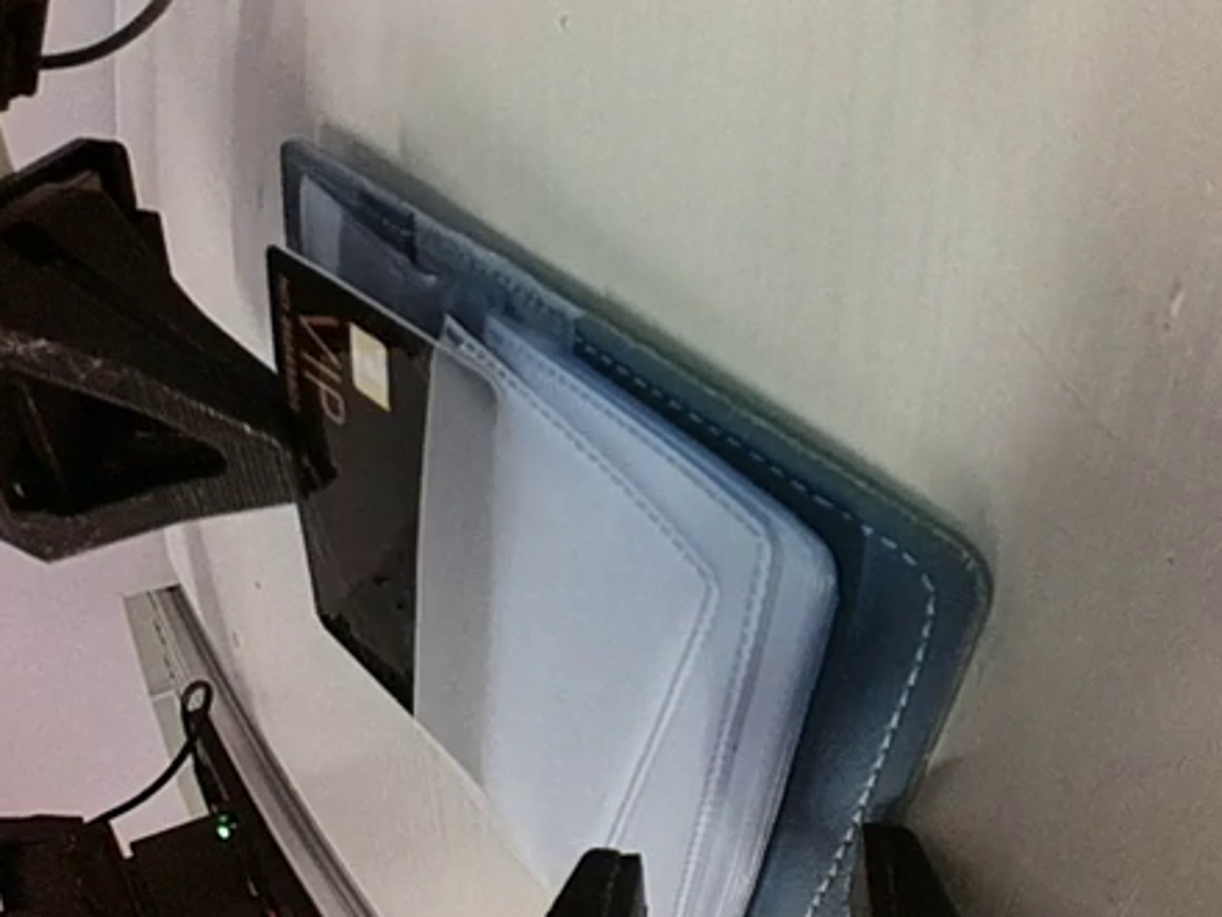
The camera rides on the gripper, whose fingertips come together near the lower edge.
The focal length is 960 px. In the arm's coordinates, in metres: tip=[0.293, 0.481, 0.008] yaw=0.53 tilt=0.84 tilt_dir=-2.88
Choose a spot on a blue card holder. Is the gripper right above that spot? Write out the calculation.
Blue card holder: pixel (915, 587)
Spot straight below the gripper: (768, 862)
Offset right in the image ≈ 0.014 m
Offset up in the image ≈ 0.038 m
Image right, in the arm's axes = (cos(yaw), sin(yaw)) = (cos(0.53), sin(0.53)) = (0.863, 0.506)
Image up, in the arm's axes = (-sin(yaw), cos(yaw)) = (-0.506, 0.863)
Move = offset right × image right + offset up × image up = 0.014 × (0.863, 0.506) + 0.038 × (-0.506, 0.863) = (-0.007, 0.040) m
New position = tip + move = (0.293, 0.481) + (-0.007, 0.040) = (0.286, 0.521) m
Distance to move = √((-0.007)² + 0.040²) = 0.041 m
Lined up (within 0.02 m)? 0.041 ≥ 0.02, so no
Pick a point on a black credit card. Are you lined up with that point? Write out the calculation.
Black credit card: pixel (354, 365)
Spot straight below the gripper: (768, 862)
Offset right in the image ≈ -0.079 m
Offset up in the image ≈ 0.046 m
Image right, in the arm's axes = (cos(yaw), sin(yaw)) = (cos(0.53), sin(0.53)) = (0.863, 0.506)
Image up, in the arm's axes = (-sin(yaw), cos(yaw)) = (-0.506, 0.863)
Move = offset right × image right + offset up × image up = -0.079 × (0.863, 0.506) + 0.046 × (-0.506, 0.863) = (-0.091, 0.000) m
New position = tip + move = (0.293, 0.481) + (-0.091, 0.000) = (0.202, 0.481) m
Distance to move = √((-0.091)² + 0.000²) = 0.091 m
Lined up (within 0.02 m)? 0.091 ≥ 0.02, so no
